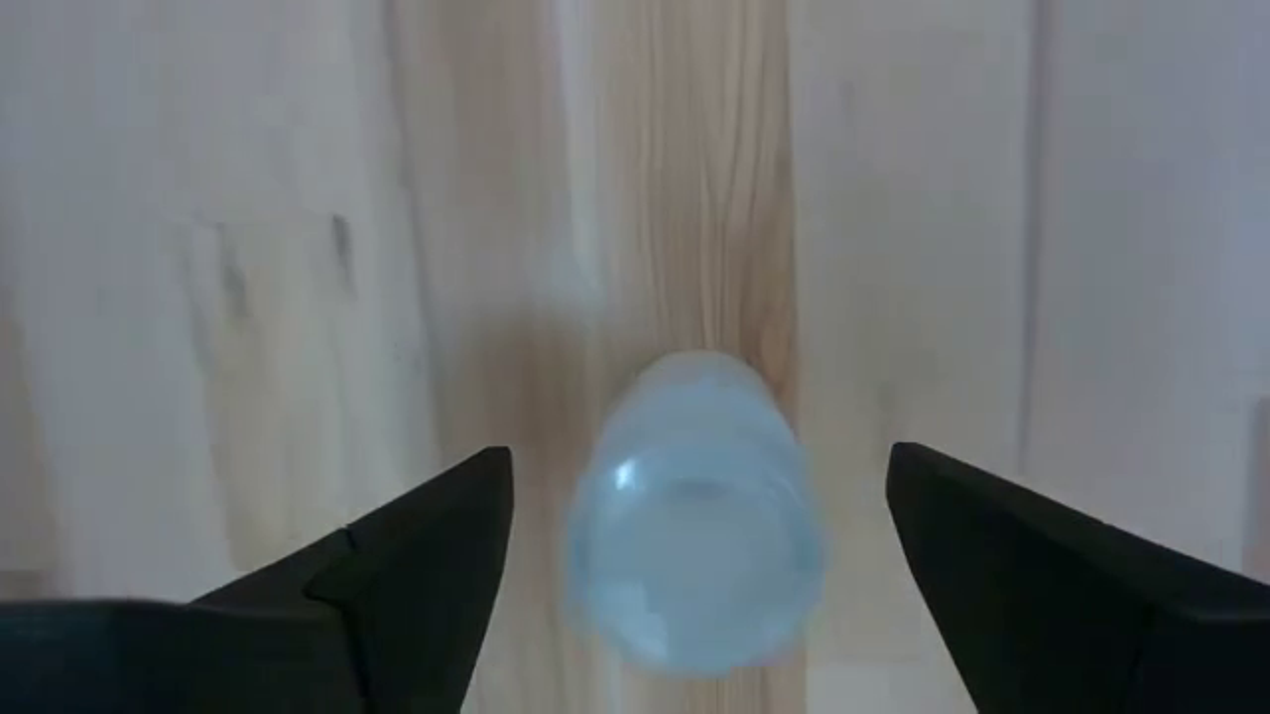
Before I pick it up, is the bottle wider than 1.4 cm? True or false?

True.

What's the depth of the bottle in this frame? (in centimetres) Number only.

7.3

